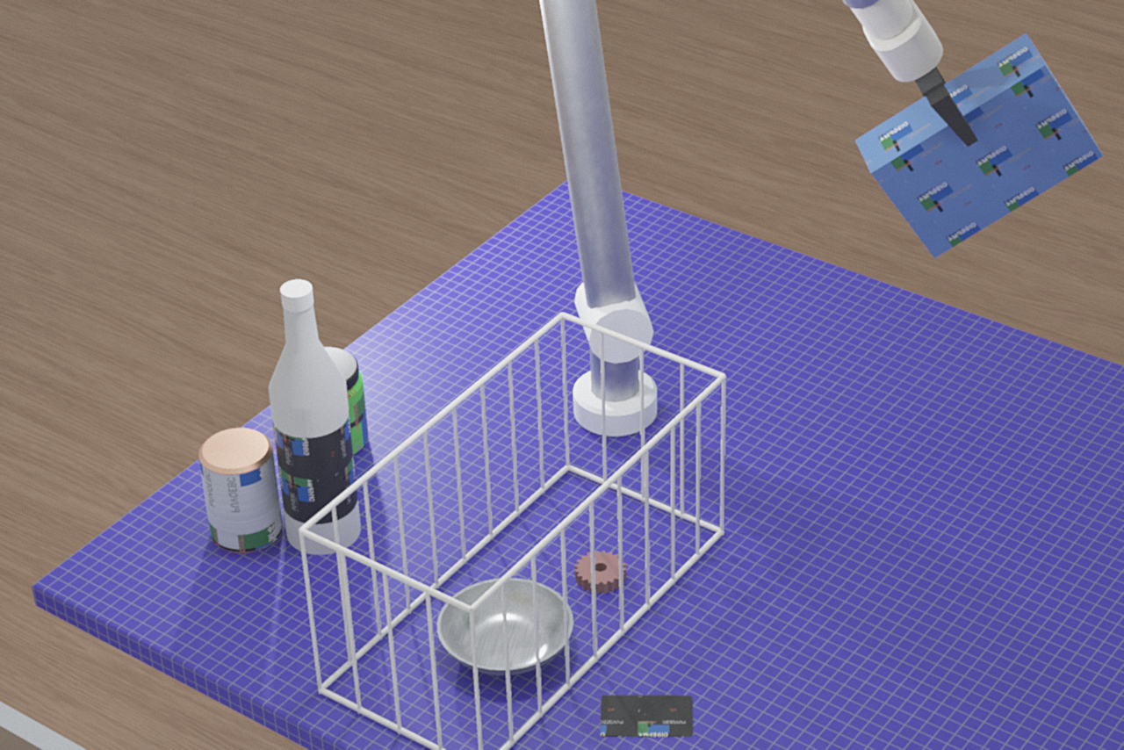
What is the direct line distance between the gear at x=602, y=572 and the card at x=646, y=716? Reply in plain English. They're about 20 cm apart.
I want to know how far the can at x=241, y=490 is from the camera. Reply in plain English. Estimated at 238 cm.
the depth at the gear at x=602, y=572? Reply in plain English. Depth: 238 cm.
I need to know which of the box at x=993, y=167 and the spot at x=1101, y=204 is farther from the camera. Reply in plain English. The spot at x=1101, y=204 is the more distant one.
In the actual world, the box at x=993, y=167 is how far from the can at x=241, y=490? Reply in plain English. roughly 84 cm
